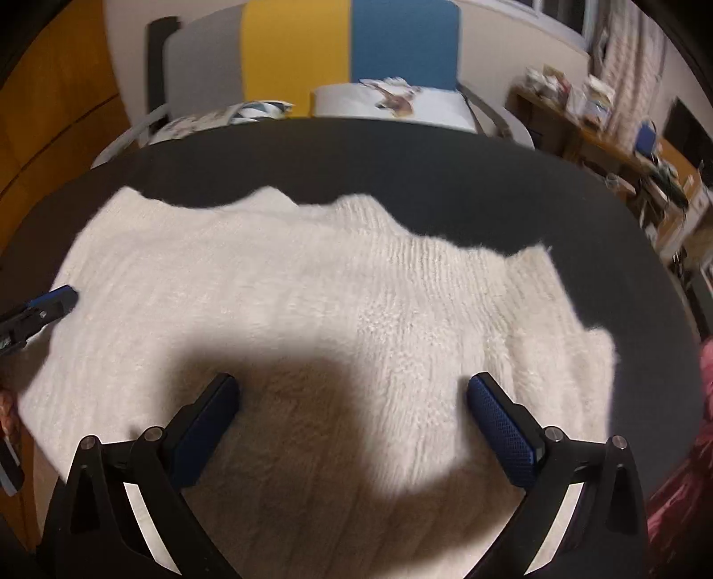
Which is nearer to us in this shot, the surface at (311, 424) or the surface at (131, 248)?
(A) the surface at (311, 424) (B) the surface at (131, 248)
(A) the surface at (311, 424)

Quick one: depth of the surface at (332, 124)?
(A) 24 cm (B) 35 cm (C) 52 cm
(B) 35 cm

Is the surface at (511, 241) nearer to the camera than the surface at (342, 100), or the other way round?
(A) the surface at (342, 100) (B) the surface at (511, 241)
(B) the surface at (511, 241)

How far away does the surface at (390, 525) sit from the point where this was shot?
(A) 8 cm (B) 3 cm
(A) 8 cm

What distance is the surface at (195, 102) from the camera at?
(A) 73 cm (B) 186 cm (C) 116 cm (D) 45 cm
(A) 73 cm

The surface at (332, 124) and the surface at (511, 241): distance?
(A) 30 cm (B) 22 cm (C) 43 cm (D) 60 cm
(A) 30 cm

